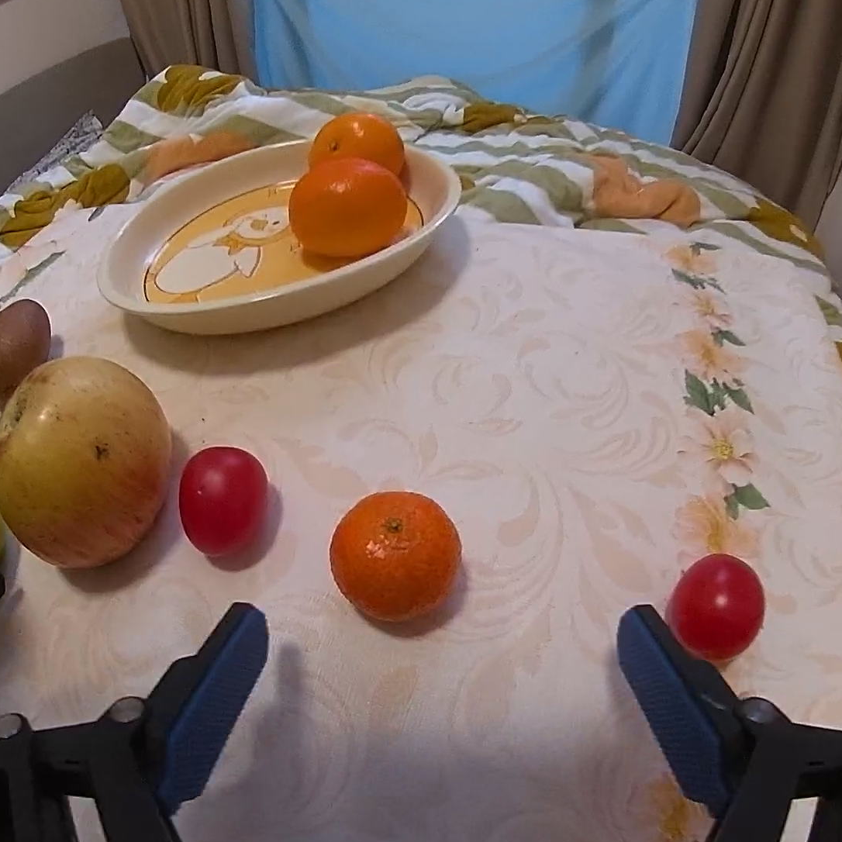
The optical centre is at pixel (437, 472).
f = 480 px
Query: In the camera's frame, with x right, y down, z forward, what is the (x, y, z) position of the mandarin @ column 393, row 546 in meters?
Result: (-0.012, 0.016, 0.119)
